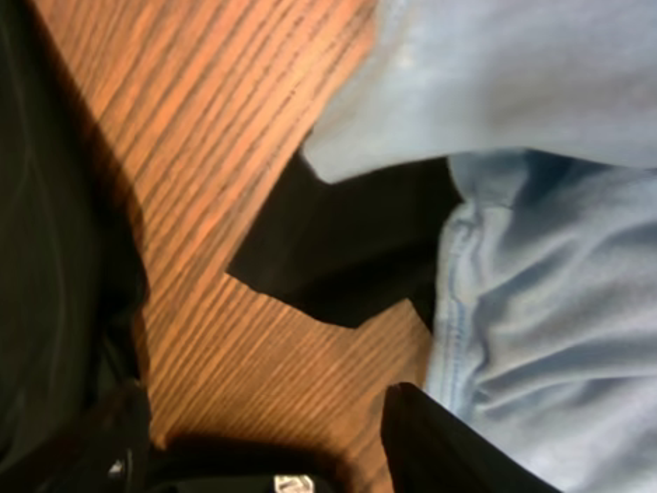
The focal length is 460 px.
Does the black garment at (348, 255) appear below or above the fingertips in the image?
above

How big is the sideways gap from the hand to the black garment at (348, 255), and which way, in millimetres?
right: 29 mm

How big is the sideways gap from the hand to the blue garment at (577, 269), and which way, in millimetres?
right: 86 mm

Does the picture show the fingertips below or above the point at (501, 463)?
above

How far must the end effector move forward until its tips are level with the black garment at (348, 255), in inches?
2.8 in

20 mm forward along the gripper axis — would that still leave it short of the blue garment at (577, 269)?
yes

